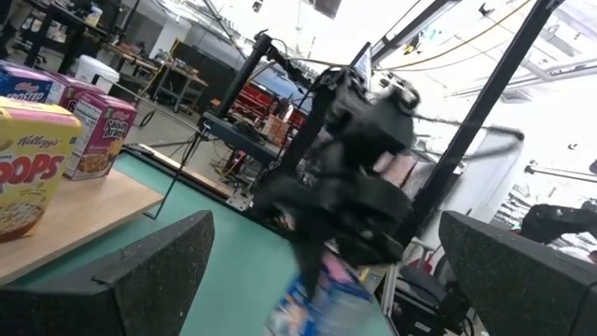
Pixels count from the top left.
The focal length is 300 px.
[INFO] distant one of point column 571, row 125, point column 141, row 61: point column 141, row 61
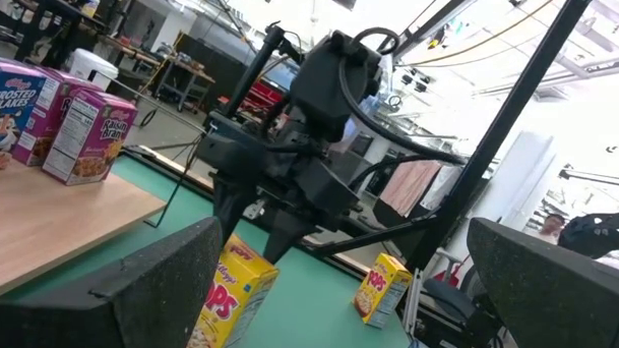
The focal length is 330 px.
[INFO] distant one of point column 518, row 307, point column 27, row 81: point column 27, row 81
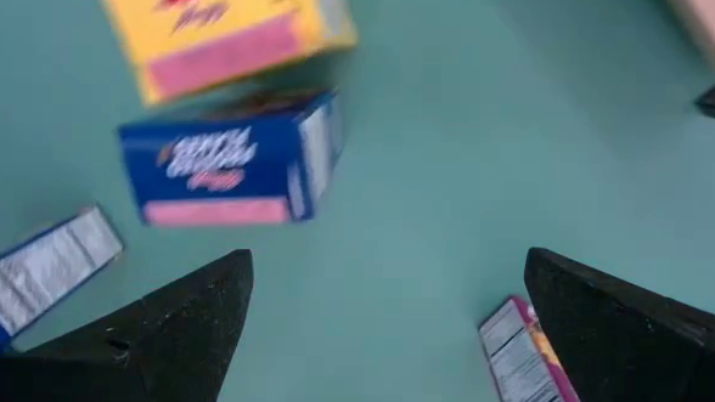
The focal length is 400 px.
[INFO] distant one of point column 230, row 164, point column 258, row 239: point column 258, row 239
